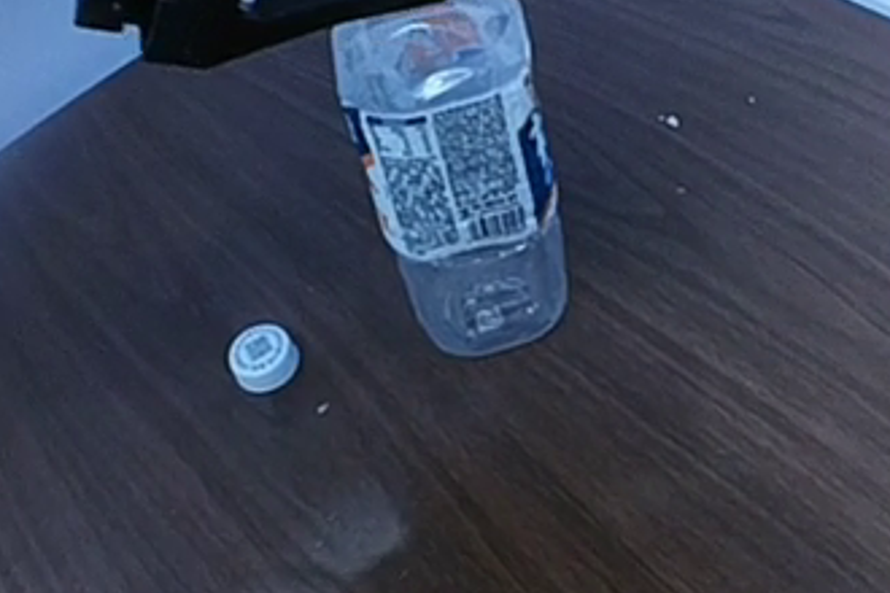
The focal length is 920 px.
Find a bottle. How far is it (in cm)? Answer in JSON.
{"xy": [435, 87], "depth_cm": 28.2}
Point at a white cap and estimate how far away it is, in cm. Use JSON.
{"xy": [262, 357], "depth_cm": 39.1}
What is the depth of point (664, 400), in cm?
37.1
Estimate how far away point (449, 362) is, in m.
0.392
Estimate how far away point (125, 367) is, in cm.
41.0
